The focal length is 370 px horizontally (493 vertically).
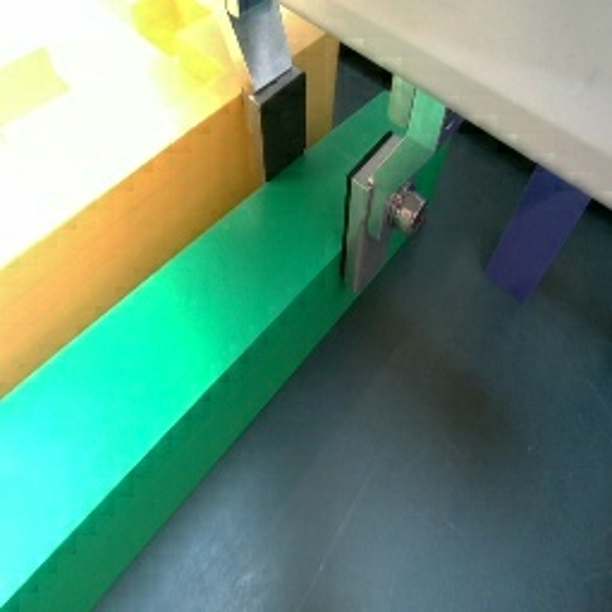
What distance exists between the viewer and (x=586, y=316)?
167 mm

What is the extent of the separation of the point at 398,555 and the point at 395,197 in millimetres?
87

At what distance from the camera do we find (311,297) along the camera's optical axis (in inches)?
5.52

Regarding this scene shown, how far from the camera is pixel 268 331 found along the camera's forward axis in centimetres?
12.6

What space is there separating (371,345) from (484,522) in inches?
2.42

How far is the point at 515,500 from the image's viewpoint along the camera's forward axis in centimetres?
12.9

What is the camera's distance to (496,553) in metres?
0.121

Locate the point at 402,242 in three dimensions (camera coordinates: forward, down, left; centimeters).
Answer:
(17.9, -2.3, -5.0)

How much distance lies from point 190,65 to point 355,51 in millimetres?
148

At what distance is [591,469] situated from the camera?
13.5cm

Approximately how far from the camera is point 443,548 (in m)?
0.121

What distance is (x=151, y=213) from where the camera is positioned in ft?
0.433

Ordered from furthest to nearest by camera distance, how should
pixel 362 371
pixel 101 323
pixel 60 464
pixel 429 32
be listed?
pixel 362 371
pixel 101 323
pixel 60 464
pixel 429 32

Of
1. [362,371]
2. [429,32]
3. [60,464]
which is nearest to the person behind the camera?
[429,32]

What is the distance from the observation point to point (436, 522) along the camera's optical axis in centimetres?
12.4

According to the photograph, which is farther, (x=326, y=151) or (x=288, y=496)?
(x=326, y=151)

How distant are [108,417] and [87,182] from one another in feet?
0.178

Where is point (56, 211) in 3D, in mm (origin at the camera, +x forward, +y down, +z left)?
(109, -21, 71)

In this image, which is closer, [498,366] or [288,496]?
[288,496]

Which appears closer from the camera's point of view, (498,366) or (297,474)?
(297,474)

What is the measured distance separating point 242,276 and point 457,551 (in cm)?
10.0

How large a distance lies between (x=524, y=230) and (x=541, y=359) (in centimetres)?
4.1

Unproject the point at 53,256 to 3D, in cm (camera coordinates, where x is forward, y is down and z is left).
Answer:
(11.0, -1.1, 7.3)
